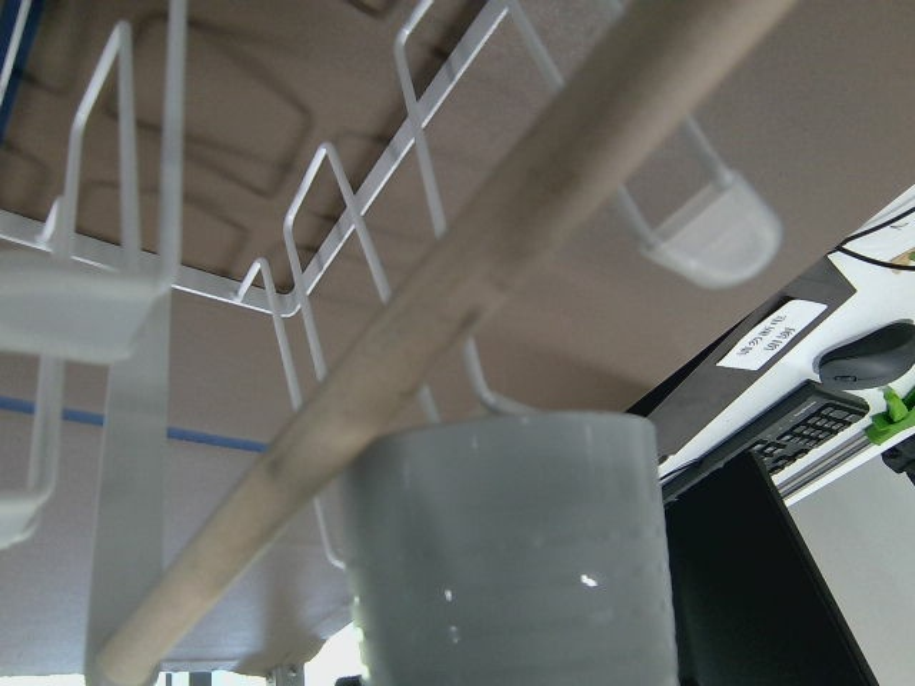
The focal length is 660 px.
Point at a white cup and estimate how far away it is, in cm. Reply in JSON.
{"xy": [506, 542], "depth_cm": 10.8}
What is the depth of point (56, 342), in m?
0.102
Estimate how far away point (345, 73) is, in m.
0.243
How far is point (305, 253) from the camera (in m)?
0.302
